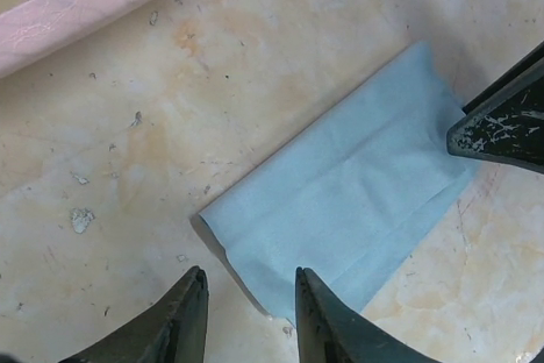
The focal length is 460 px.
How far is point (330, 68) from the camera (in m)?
0.202
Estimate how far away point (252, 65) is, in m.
0.191
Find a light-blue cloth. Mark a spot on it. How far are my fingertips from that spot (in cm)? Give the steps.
Where the fingertips would meet: at (251, 280), depth ~ 14.9 cm
Light-blue cloth: at (348, 198), depth ~ 19.6 cm
Forward = object depth - fingertip depth = 19.6 - 14.9 = 4.7 cm
Right of the fingertips ~ 4.2 cm
Down from the fingertips ~ -2.9 cm
Distance = sqrt(forward**2 + right**2 + down**2) = sqrt(4.7**2 + 4.2**2 + (-2.9)**2) = 6.9 cm
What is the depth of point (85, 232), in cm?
16.3
